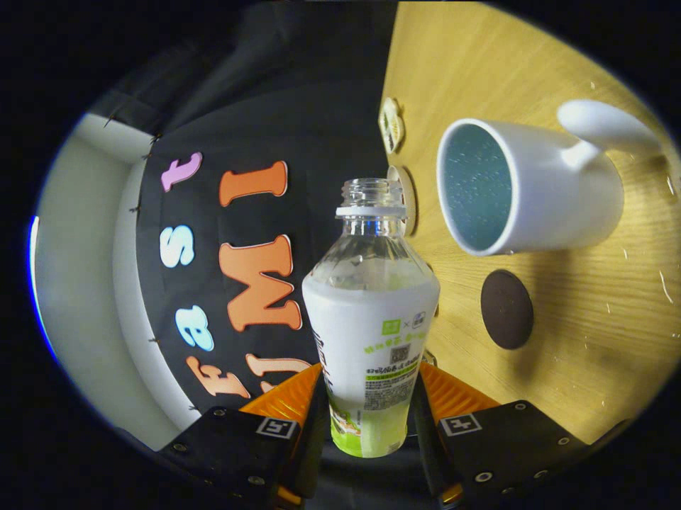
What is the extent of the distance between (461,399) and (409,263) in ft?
0.27

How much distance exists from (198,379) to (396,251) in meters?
1.25

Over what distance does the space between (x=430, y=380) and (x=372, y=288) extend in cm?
8.0

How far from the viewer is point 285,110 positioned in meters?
0.78

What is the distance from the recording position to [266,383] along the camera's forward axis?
74.3 cm

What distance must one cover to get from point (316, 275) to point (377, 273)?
0.083ft

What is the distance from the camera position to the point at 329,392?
108 millimetres

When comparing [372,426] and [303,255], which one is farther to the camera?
[303,255]

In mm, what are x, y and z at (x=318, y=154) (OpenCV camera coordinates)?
(-85, -404, 748)

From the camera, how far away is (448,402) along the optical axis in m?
0.08

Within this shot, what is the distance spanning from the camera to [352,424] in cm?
10.2

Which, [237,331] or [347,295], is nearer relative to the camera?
[347,295]

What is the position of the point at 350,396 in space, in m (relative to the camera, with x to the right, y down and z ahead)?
(0.003, 0.079, 0.094)

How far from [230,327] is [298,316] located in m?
0.29

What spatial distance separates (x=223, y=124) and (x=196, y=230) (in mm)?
594

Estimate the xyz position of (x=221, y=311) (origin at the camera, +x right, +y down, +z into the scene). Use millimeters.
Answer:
(-454, 234, 772)

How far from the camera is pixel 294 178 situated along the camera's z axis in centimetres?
75.1

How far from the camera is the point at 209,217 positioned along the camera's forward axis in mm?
795

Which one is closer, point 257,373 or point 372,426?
point 372,426

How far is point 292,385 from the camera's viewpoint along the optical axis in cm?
10.8

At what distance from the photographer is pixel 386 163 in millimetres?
719

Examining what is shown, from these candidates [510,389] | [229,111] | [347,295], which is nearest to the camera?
[347,295]

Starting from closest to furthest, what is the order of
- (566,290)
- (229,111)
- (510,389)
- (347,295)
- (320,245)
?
1. (347,295)
2. (566,290)
3. (510,389)
4. (320,245)
5. (229,111)
